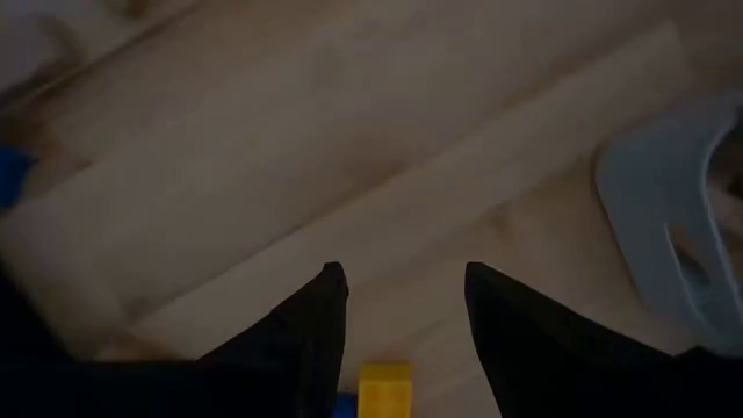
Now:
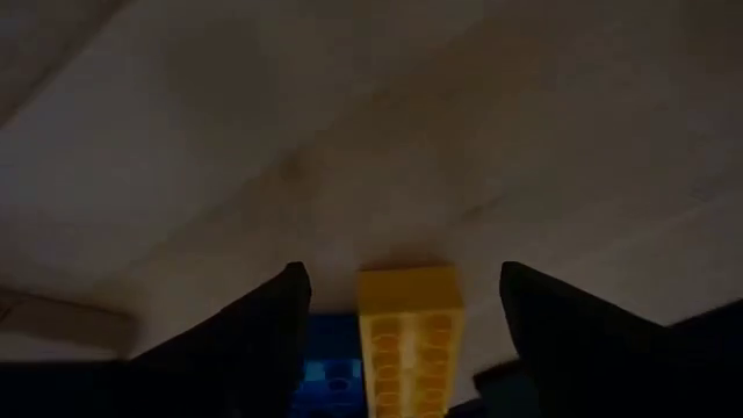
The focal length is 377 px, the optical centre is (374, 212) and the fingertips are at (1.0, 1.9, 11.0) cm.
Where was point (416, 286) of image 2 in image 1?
[391, 371]
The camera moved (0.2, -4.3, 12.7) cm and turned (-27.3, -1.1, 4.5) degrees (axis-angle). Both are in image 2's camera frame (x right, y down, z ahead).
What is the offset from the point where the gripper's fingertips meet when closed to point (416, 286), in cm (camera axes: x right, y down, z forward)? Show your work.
Same point in image 1: (391, 371)
Lens distortion: small
With the camera's turn undone = (391, 371) rotated by (27.3, 1.1, -4.5) degrees = (402, 181)
Shift in y = 181 - 286 = -105 px
Pixels from centre = 181 - 212 = -31 px
Depth = (focal length · move down - pixels from centre · move ahead) / shift = (377 · (-4.3) - (-31) · 12.7) / (-105) = (-1621.1 - (-393.7)) / (-105) = -1227.4 / (-105) = 11.7 cm
Right of the camera = (x - centre x) · depth / focal length = (416 - 374) · 11.7 / 377 = 1.3 cm
Down from the camera = (y - centre y) · depth / focal length = (286 - 212) · 11.7 / 377 = 2.3 cm
Offset = (right, down, depth) - fingertips = (1.3, 2.3, 11.7) - (1.0, 1.9, 11.0) = (0.3, 0.4, 0.7) cm
Would the fingertips close on that exact spot? maybe
